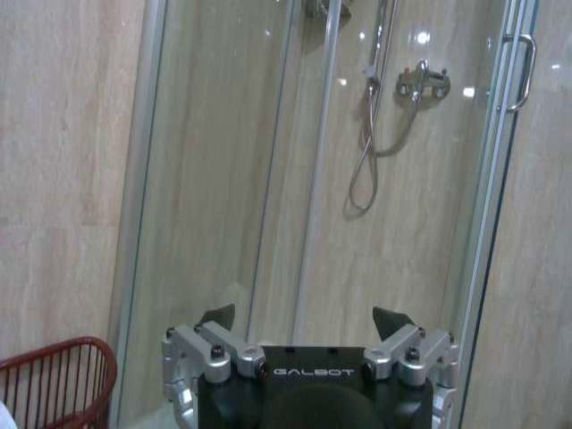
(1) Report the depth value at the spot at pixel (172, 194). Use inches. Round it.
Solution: It's roughly 30 in from the lens.
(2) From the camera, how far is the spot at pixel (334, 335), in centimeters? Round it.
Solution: 137 cm, roughly.
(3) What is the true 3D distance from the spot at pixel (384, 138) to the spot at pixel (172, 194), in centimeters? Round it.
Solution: Approximately 95 cm.
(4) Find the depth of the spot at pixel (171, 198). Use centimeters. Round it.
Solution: Somewhere near 76 cm.
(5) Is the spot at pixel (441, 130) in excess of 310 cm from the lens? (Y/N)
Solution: N
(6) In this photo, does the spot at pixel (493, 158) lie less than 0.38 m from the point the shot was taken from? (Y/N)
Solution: N
